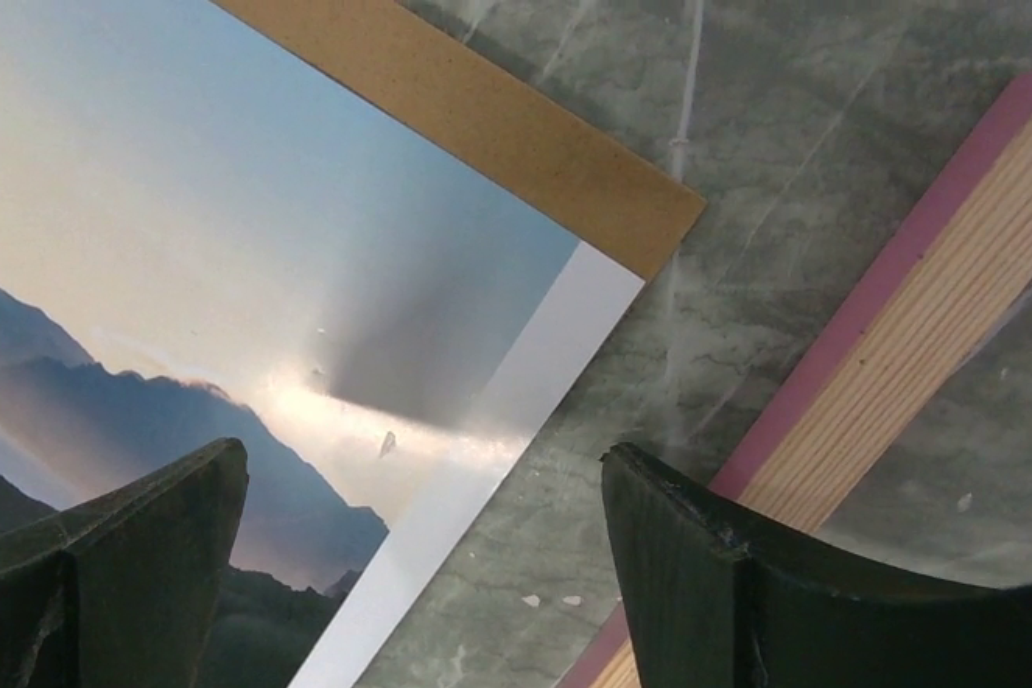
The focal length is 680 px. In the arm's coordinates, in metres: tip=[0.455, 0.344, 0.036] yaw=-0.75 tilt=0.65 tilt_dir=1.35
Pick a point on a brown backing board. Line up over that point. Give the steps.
Brown backing board: pixel (375, 47)
Spot straight below the gripper: (454, 423)
Error right in the picture ≈ -0.016 m
Error up in the picture ≈ 0.085 m
Picture right, in the arm's axes = (cos(yaw), sin(yaw)) = (cos(-0.75), sin(-0.75)) = (0.732, -0.682)
Picture up, in the arm's axes = (-sin(yaw), cos(yaw)) = (0.682, 0.732)
Move = error right · picture right + error up · picture up = -0.016 · (0.732, -0.682) + 0.085 · (0.682, 0.732) = (0.046, 0.073) m
Target = tip + move = (0.455, 0.344) + (0.046, 0.073) = (0.501, 0.417) m
Length of the move = √(0.046² + 0.073²) = 0.086 m
Lined up before moving (within 0.02 m)? 0.086 ≥ 0.02, so no
